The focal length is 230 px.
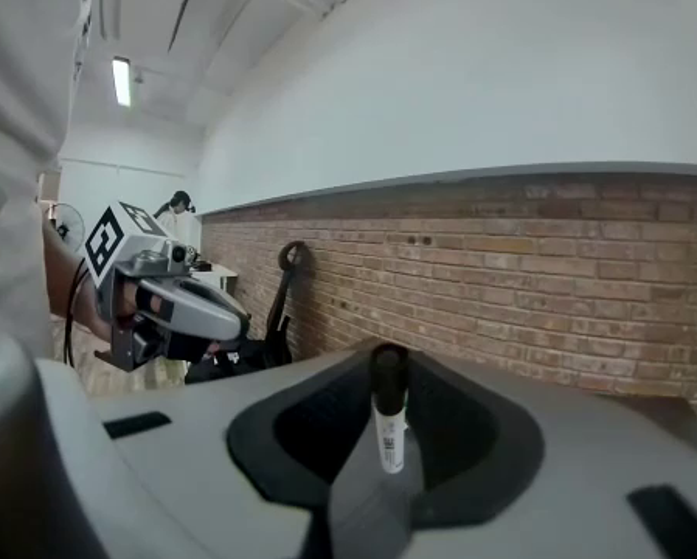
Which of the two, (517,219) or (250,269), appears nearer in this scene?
(517,219)

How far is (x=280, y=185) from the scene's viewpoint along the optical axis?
4.564 ft

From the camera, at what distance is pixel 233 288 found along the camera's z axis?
101.49 inches

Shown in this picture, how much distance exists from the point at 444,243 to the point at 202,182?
411.1cm

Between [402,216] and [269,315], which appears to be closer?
[402,216]

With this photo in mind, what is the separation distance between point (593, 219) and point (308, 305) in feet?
4.741

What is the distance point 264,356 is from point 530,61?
1.663 meters

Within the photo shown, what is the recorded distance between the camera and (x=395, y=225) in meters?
0.955

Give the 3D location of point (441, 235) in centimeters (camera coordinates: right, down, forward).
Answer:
(34.3, -15.9, 80.5)

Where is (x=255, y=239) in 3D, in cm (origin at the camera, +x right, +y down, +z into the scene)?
(-85.1, -34.0, 207.1)

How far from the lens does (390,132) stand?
2.507 ft

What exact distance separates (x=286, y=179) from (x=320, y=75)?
0.668 metres

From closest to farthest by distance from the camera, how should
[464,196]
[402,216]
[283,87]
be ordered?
[464,196], [402,216], [283,87]

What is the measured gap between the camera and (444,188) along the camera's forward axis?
0.770m

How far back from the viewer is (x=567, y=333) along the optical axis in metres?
0.522

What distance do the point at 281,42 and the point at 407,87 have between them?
1906 mm

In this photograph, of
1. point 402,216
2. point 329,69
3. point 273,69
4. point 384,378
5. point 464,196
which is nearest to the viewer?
point 384,378

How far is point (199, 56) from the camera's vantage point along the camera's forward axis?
183.2cm

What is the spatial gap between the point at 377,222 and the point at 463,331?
584 millimetres

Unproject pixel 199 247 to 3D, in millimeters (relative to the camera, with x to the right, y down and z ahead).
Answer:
(-2781, -507, 4063)

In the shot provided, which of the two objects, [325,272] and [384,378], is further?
[325,272]

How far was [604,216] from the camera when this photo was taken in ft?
1.329

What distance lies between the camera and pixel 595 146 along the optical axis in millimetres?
316
